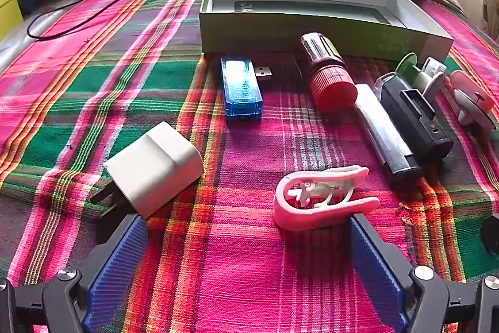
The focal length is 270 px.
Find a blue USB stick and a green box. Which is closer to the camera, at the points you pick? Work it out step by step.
Blue USB stick: pixel (243, 96), depth ≈ 15.8 cm
Green box: pixel (382, 30), depth ≈ 20.0 cm
Depths: 15.8 < 20.0
Answer: blue USB stick
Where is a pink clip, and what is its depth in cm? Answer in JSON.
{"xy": [301, 208], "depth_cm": 11.5}
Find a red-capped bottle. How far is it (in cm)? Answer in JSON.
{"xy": [331, 86], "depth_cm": 15.0}
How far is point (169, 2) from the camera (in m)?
0.318
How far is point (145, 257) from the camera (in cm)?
10.9
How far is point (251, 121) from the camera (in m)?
0.165
